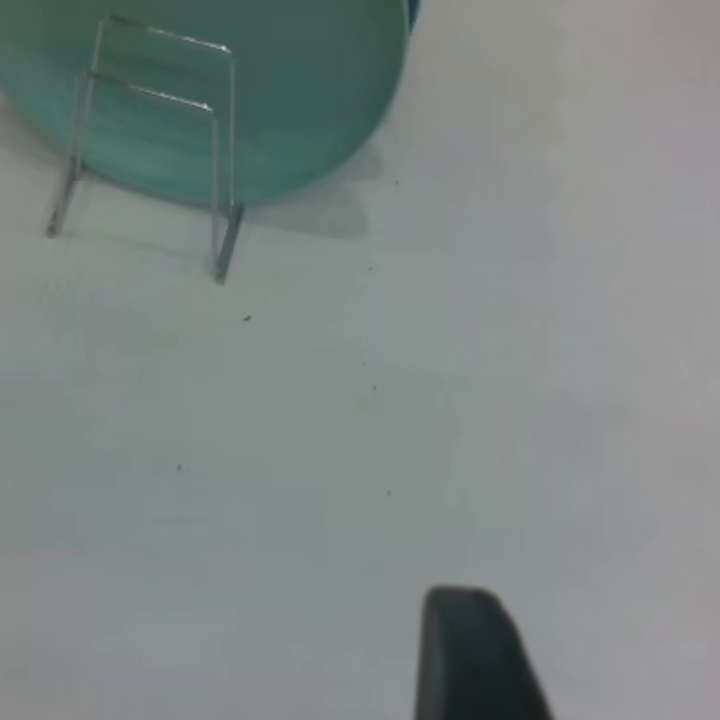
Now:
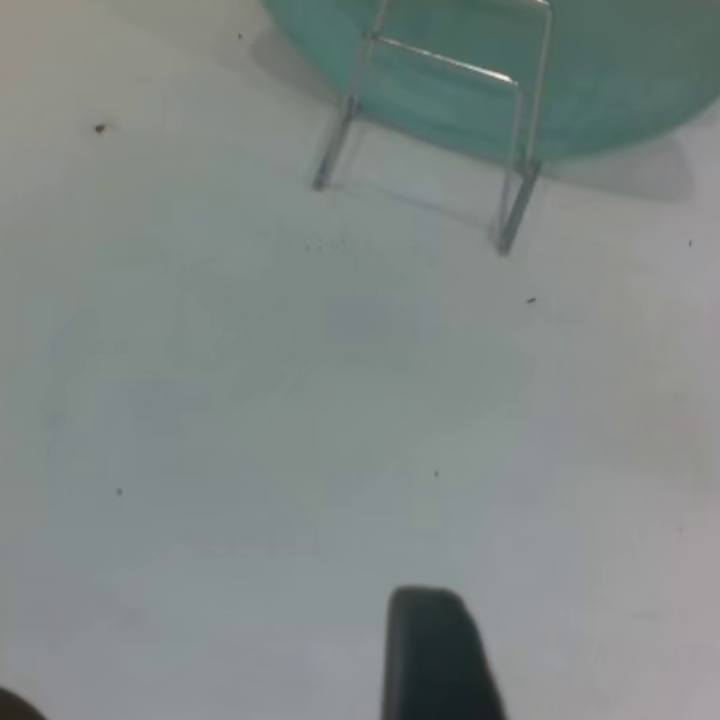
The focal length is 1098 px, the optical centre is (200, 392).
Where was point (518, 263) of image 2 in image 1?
[232, 288]
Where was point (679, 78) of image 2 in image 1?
[343, 121]
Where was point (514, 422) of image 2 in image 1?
[243, 419]
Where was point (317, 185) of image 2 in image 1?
[50, 232]
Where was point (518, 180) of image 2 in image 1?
[225, 221]
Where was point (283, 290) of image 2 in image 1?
[25, 322]
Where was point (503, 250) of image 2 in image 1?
[219, 278]
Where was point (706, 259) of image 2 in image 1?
[384, 279]
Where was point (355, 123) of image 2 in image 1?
[80, 182]
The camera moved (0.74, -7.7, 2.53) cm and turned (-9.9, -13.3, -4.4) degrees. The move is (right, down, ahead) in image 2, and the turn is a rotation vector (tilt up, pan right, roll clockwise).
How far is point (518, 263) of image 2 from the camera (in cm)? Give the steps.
Same point in image 1: (232, 288)
Lens distortion: small
With the camera's turn undone = (232, 288) rotated by (9.9, 13.3, 4.4) degrees = (516, 97)
Parallax in y = 97 − 263 = -166 px
Pixels from centre = 97 − 392 = -295 px
Depth = (focal length × move down − pixels from centre × move ahead) ÷ parallax = (1098 × (-7.7) − (-295) × 2.53) ÷ (-166) = (-8454.6 − (-746.35)) ÷ (-166) = -7708.25 ÷ (-166) = 46.4 cm
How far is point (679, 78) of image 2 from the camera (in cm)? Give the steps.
Same point in image 1: (343, 121)
Lens distortion: small
With the camera's turn undone = (343, 121) rotated by (9.9, 13.3, 4.4) degrees = (666, -93)
Parallax in y = -93 − 78 = -171 px
Pixels from centre = -93 − 392 = -485 px
Depth = (focal length × move down − pixels from centre × move ahead) ÷ parallax = (1098 × (-7.7) − (-485) × 2.53) ÷ (-171) = (-8454.6 − (-1227.05)) ÷ (-171) = -7227.55 ÷ (-171) = 42.3 cm
